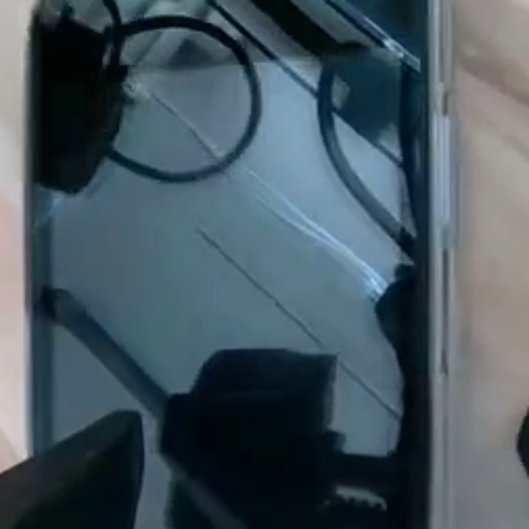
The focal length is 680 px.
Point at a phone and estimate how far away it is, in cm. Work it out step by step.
Position in the image: (247, 262)
Edge pixels: (32, 324), (452, 324)
Apparent size = 452 - 32 = 420 px
True size ~ 7.0 cm
Distance = focal length * true size / apparent size = 680 * 7.0 / 420 = 11.3 cm
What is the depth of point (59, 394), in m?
0.116
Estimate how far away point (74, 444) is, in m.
0.086
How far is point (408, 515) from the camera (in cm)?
10.1
